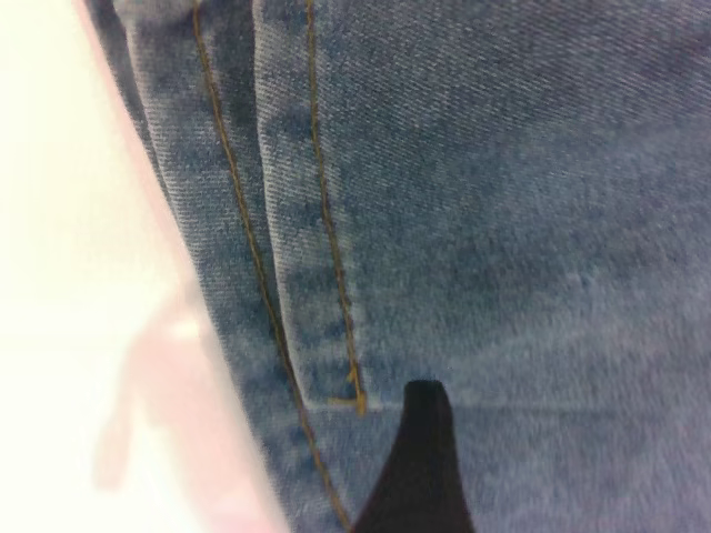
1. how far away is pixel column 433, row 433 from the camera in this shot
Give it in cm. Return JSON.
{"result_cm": 10.5}
